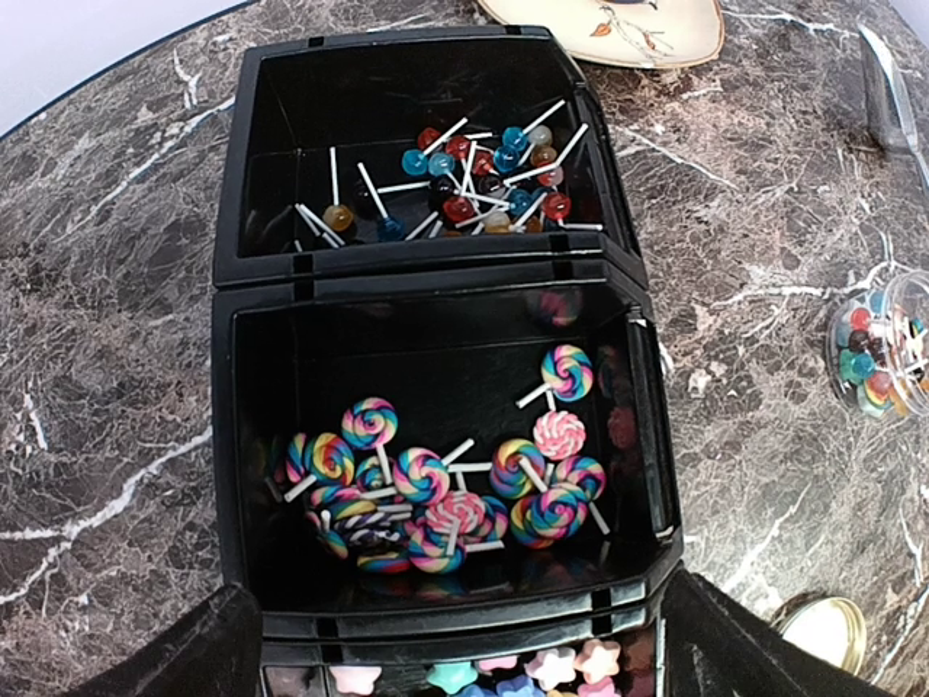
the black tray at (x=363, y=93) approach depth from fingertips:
19 cm
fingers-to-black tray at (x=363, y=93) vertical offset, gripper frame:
11 cm up
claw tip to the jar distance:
28 cm
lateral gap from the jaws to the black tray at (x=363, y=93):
5 cm left
